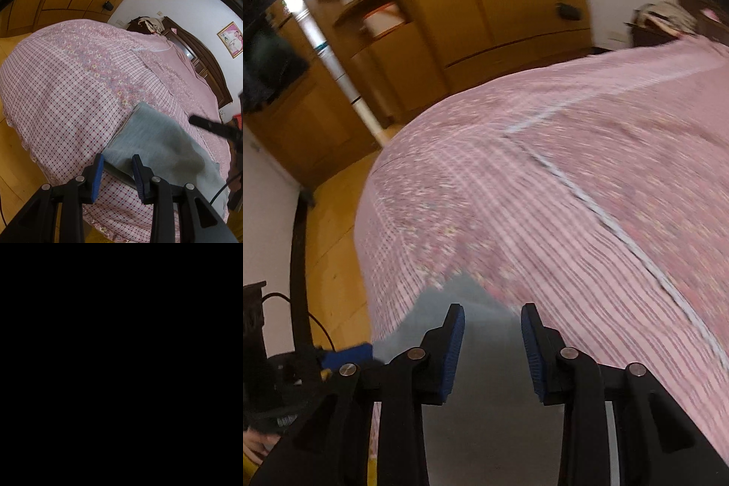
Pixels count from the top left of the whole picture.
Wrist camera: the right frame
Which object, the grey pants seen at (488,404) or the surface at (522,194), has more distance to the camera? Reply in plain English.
The surface at (522,194), by depth.
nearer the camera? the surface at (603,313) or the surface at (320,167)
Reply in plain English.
I'd say the surface at (603,313).
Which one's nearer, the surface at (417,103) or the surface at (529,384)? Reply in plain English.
It looks like the surface at (529,384) is nearer.
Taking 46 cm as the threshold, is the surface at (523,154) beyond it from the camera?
nope
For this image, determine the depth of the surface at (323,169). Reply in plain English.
138.1 cm from the camera.
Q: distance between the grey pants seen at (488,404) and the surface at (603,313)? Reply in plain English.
Roughly 10.7 cm in a straight line.
